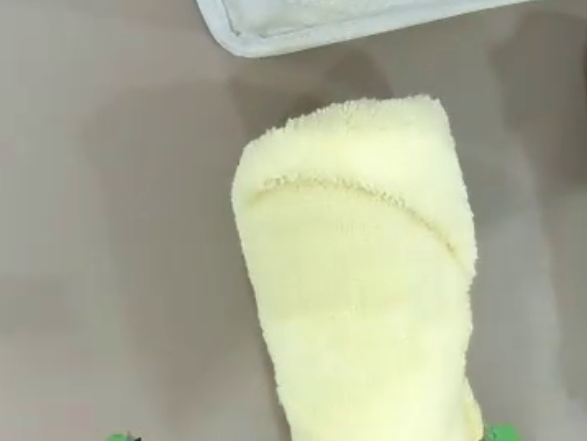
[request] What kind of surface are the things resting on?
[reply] A plain greyish-brown surface
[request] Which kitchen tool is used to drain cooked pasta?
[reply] A colander
[request] camera to pixel (186, 354) distance pls
[reply] Approx. 23.8 cm
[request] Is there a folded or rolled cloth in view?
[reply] Yes, there is a folded or rolled cloth in view.
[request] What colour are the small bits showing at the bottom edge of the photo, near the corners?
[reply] They are green.
